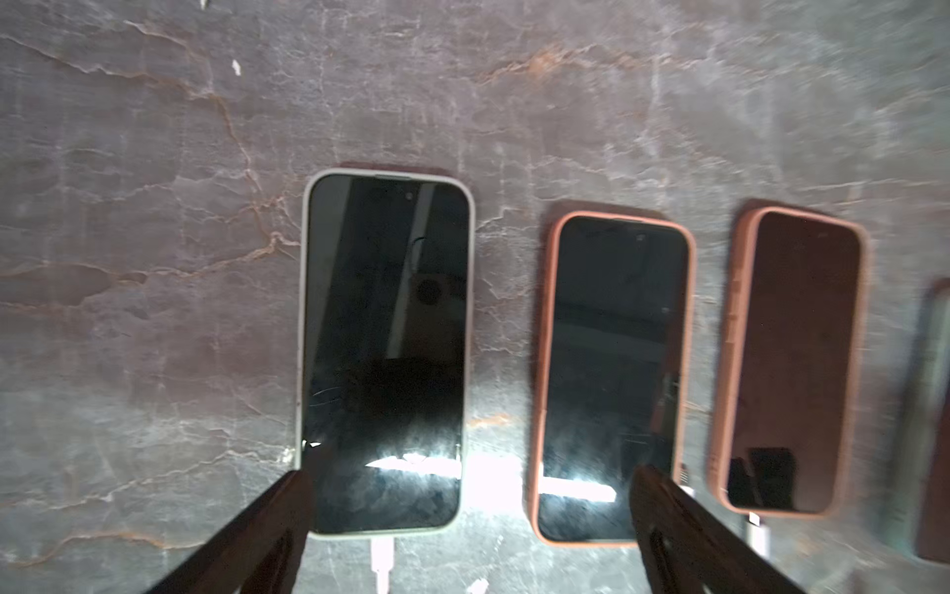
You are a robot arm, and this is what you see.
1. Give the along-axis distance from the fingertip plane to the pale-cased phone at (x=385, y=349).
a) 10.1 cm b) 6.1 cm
b
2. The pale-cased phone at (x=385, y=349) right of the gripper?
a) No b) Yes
a
